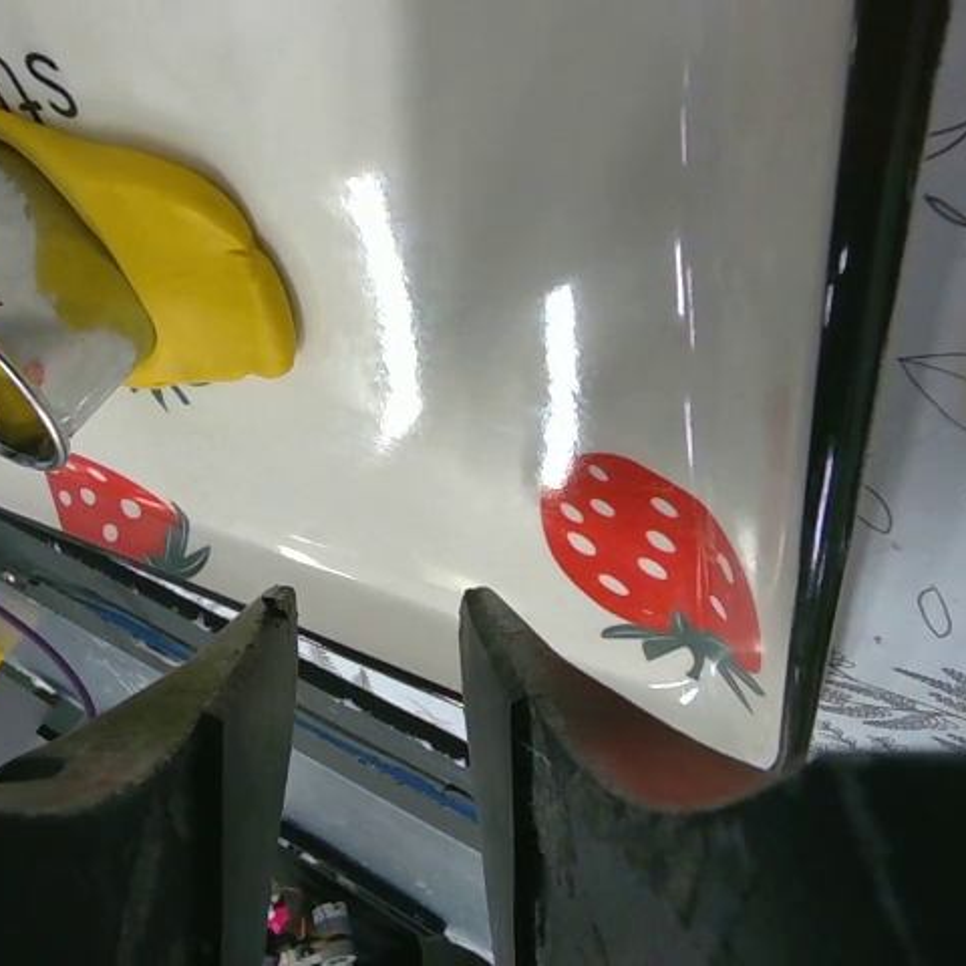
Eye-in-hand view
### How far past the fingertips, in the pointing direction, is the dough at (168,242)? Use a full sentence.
The forward offset of the dough at (168,242) from the gripper's fingertips along the tool axis is 4.8 cm.

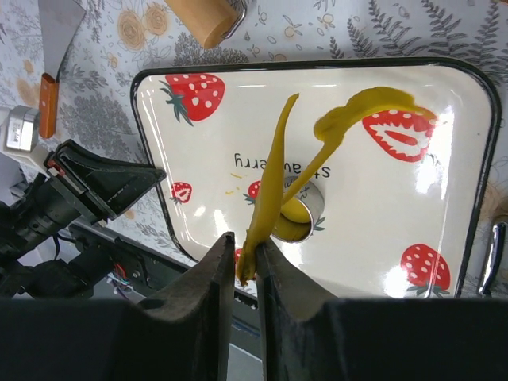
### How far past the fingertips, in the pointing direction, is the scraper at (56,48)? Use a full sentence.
The forward offset of the scraper at (56,48) from the gripper's fingertips along the tool axis is 34.4 cm.

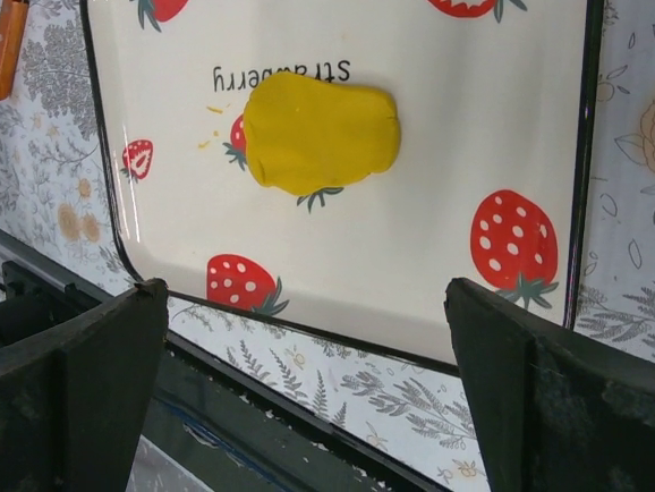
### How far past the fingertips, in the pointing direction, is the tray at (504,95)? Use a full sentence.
The forward offset of the tray at (504,95) from the gripper's fingertips along the tool axis is 11.3 cm.

